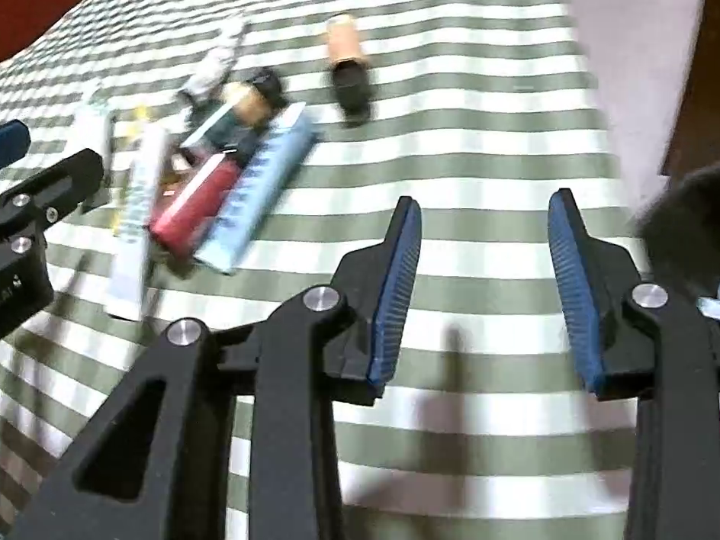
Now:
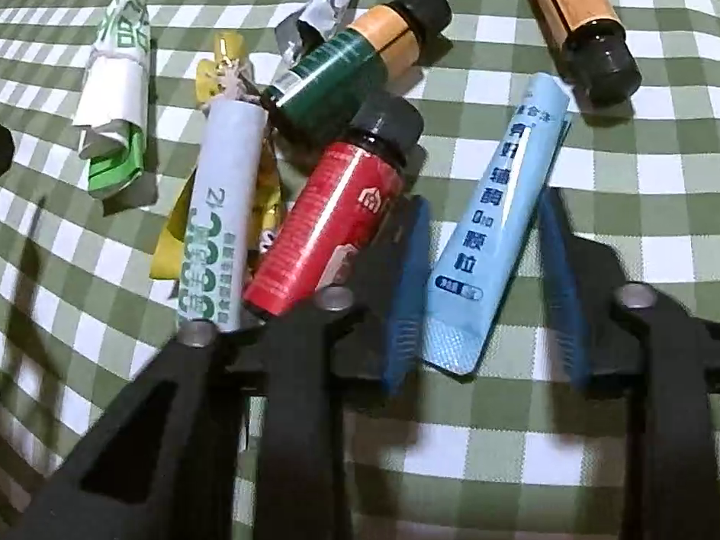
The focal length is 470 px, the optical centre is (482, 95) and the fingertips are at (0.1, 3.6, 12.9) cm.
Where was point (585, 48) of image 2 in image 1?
[335, 80]
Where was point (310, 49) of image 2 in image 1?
[198, 113]
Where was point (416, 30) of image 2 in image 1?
[262, 94]
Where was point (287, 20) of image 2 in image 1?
[180, 93]
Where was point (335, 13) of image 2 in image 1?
[208, 87]
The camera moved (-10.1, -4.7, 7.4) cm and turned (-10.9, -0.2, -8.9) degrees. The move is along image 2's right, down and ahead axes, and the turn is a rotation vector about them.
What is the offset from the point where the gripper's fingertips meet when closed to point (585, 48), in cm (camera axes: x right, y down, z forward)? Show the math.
Same point in image 1: (335, 80)
Lens distortion: small
Corrected for the turn = (335, 80) rotated by (10.9, 0.2, 8.9) degrees = (344, -34)
Shift in x = 344 - 585 = -241 px
Pixels from centre = 344 - 482 = -138 px
Depth = (focal length · move right - pixels from centre · move ahead) / shift = (470 · (-10.1) - (-138) · 7.4) / (-241) = (-4747 - (-1021.2)) / (-241) = -3725.8 / (-241) = 15.5 cm
Right of the camera = (x - centre x) · depth / focal length = (585 - 482) · 15.5 / 470 = 3.4 cm
Down from the camera = (y - centre y) · depth / focal length = (48 - 95) · 15.5 / 470 = -1.6 cm
Offset = (right, down, depth) - fingertips = (3.4, -1.6, 15.5) - (0.1, 3.6, 12.9) = (3.3, -5.2, 2.6) cm
If I closed now, would that point be between the fingertips? no
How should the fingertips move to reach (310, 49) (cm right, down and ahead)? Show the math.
Same point in image 1: (198, 113)
Lens distortion: too large to triangulate
Depth ≈ 15.2 cm
Right of the camera ≈ -5.9 cm
Down from the camera ≈ -1.5 cm
Offset = (right, down, depth) - fingertips = (-5.9, -1.5, 15.2) - (0.1, 3.6, 12.9) = (-6.0, -5.1, 2.3) cm
If I closed now, would that point be between the fingertips? no
